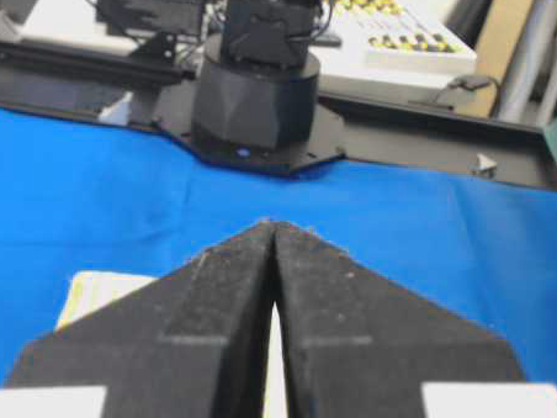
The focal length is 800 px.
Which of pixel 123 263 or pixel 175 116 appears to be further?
pixel 175 116

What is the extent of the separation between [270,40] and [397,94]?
408 millimetres

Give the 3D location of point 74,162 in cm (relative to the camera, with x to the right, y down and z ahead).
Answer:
(-19.2, -4.4, 75.6)

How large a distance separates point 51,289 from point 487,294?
0.355 metres

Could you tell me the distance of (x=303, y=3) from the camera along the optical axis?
2.367 ft

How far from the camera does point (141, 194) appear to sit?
725mm

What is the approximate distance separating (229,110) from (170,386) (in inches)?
28.24

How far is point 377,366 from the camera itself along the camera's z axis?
0.079 m

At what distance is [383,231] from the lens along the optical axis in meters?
0.740

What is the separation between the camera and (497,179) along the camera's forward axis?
0.881m

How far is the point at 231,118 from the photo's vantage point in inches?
31.04

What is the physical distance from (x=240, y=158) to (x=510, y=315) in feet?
0.967

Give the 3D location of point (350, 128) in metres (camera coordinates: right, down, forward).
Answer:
(0.084, -0.093, 0.930)

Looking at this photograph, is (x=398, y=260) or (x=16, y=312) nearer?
(x=16, y=312)

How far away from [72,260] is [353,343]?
571 millimetres

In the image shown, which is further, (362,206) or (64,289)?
(362,206)

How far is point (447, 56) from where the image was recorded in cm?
115.3

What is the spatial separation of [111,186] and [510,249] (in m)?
0.374

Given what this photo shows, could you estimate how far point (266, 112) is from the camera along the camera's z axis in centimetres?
78.1

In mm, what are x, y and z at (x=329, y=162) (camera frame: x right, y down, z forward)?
(53, -49, 830)

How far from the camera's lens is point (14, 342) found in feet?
1.775
